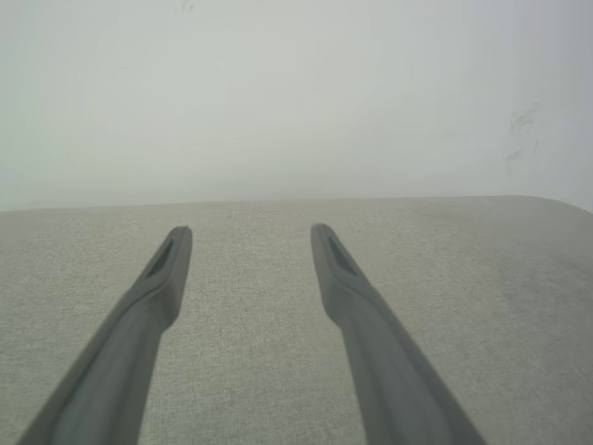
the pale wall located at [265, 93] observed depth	0.534 metres
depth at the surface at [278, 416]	0.189 metres
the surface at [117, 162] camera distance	0.528 metres
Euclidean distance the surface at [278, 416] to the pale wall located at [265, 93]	0.496 metres
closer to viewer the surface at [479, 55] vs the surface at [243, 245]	the surface at [243, 245]
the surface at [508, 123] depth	0.704 metres
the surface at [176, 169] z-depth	0.563 metres
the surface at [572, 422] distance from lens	0.216 metres
